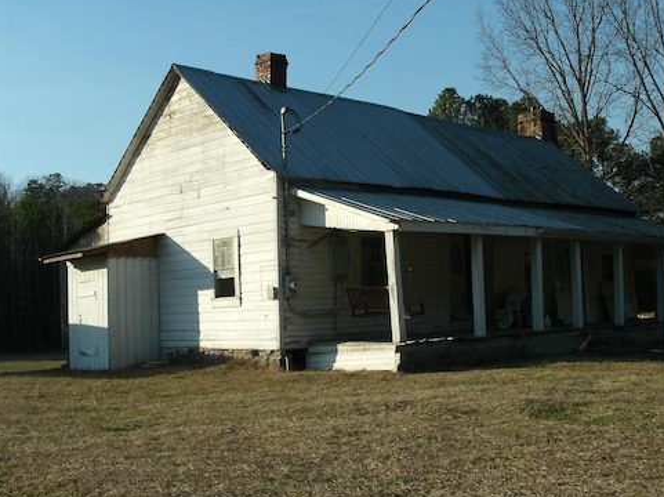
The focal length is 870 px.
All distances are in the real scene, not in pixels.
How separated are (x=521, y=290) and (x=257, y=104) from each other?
311 inches

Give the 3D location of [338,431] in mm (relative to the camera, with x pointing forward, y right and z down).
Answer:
(8602, 69, 1813)

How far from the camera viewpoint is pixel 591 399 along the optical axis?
32.6 ft

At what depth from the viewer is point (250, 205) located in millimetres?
16656

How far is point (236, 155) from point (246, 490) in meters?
11.4

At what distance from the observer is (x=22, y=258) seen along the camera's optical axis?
132 ft

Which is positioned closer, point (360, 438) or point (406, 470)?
point (406, 470)

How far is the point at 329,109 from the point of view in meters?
20.8

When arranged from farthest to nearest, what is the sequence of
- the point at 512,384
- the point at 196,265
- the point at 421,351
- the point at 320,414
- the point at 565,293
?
the point at 565,293, the point at 196,265, the point at 421,351, the point at 512,384, the point at 320,414

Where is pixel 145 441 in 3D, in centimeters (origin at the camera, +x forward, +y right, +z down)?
(862, -184, 191)

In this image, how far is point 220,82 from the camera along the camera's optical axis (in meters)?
19.1

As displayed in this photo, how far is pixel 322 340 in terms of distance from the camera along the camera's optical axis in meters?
16.4

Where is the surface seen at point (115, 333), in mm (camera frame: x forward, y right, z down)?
(18164, -4513, 1768)

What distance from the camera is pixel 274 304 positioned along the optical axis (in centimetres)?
1600

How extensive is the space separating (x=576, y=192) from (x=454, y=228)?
37.7ft

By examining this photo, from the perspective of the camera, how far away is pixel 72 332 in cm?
1939

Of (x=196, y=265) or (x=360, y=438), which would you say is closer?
(x=360, y=438)

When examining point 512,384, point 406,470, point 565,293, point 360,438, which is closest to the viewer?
point 406,470

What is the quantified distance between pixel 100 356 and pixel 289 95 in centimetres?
732

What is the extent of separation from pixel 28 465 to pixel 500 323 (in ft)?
45.6

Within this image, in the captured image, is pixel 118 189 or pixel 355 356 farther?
pixel 118 189

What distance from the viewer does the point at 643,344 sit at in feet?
66.7

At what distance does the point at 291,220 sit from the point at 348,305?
7.24ft
